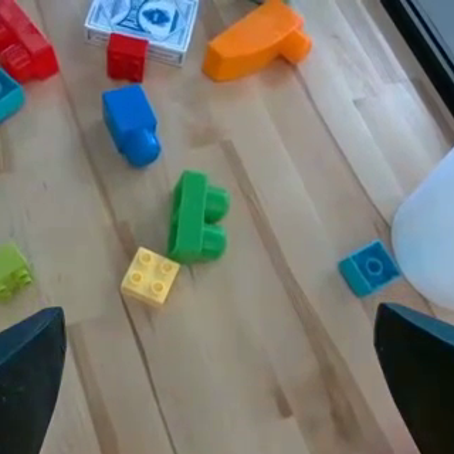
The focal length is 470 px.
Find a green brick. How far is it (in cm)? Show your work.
Position in the image: (193, 217)
Opposite edges: (195, 263), (202, 171)
Size in the image = √((202 - 195)² + (263 - 171)²) = 92 px
Physical size ≈ 6.9 cm
Depth = focal length · physical size / size in the image = 470 · 6.9 / 92 = 35.2 cm
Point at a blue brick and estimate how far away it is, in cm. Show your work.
Position in the image: (129, 122)
Opposite edges: (118, 87), (148, 164)
Size in the image = √((148 - 118)² + (164 - 87)²) = 83 px
Physical size ≈ 6.4 cm
Depth = focal length · physical size / size in the image = 470 · 6.4 / 83 = 36.2 cm
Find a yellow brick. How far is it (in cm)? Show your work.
Position in the image: (149, 277)
Opposite edges: (140, 300), (159, 255)
Size in the image = √((159 - 140)² + (300 - 255)²) = 49 px
Physical size ≈ 3.4 cm
Depth = focal length · physical size / size in the image = 470 · 3.4 / 49 = 32.6 cm
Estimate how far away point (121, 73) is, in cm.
39.6
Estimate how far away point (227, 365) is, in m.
0.331
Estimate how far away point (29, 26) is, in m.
0.370
